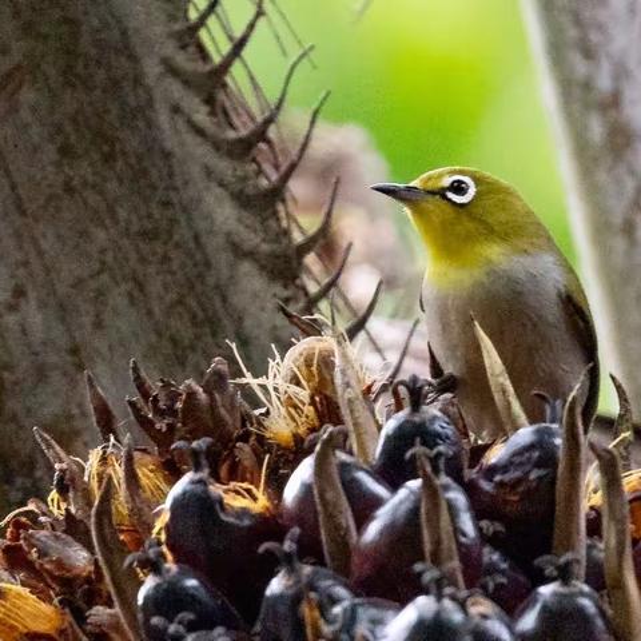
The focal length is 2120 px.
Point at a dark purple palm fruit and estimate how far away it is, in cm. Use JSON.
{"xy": [219, 536], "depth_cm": 38.5}
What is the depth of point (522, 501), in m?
0.386
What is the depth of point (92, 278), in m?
0.510
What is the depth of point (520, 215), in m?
0.684
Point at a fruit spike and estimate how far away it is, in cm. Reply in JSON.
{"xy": [572, 481], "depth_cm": 37.9}
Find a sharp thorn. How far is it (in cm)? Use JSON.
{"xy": [291, 164], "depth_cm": 51.5}
